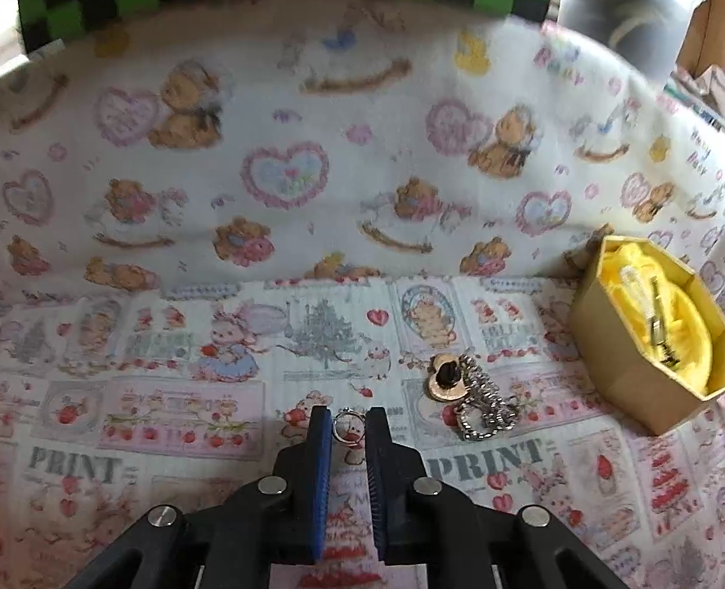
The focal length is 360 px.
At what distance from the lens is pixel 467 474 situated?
0.410 feet

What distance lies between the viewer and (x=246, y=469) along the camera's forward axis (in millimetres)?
116

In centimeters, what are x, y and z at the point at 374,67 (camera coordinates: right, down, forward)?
(0.5, -8.4, 11.2)

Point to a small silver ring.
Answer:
(347, 422)

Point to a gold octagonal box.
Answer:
[653,327]

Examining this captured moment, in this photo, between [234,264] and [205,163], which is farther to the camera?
[234,264]

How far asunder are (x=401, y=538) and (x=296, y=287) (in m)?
0.14

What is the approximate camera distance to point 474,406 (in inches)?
5.75

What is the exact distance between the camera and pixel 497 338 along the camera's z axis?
173 millimetres

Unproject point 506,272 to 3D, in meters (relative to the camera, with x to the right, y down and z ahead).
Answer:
(0.088, -0.015, 0.207)

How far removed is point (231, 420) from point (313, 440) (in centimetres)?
5.4

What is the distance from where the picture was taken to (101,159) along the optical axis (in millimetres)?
112

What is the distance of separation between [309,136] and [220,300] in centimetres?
9.1

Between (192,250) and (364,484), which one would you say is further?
(192,250)

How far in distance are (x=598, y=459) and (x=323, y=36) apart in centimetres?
20.9

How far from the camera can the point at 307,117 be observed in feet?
0.41

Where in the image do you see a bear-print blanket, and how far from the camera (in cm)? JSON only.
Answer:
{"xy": [287, 170], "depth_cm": 14.1}

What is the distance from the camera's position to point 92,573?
0.114ft

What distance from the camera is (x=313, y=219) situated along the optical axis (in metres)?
0.16

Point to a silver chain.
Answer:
[488, 411]

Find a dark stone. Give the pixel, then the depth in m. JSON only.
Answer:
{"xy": [447, 379], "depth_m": 0.154}

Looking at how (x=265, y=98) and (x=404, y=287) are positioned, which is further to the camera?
(x=404, y=287)
